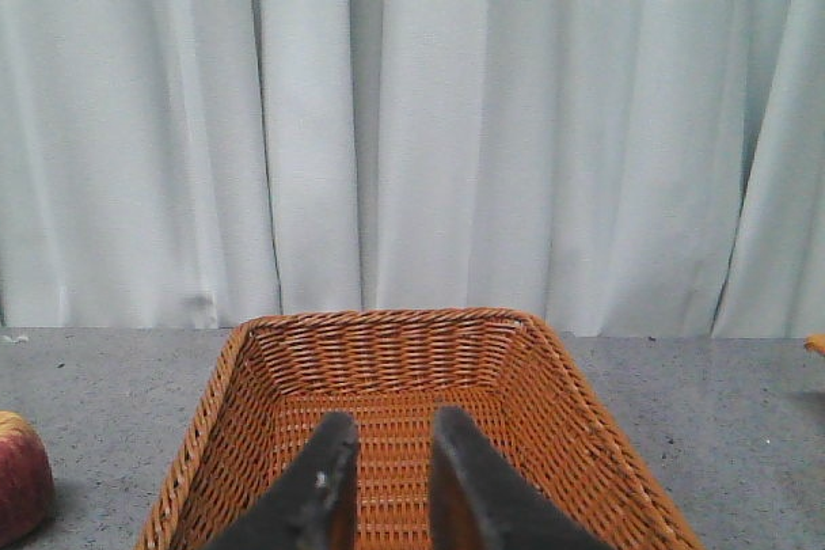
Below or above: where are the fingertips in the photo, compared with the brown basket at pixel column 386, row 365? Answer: below
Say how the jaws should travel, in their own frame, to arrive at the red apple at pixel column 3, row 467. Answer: left 0.204 m, down 0.139 m, forward 0.212 m
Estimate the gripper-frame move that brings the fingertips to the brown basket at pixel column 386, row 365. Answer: right 0.001 m, down 0.164 m, forward 0.380 m
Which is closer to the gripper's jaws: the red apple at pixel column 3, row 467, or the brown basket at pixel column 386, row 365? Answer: red apple
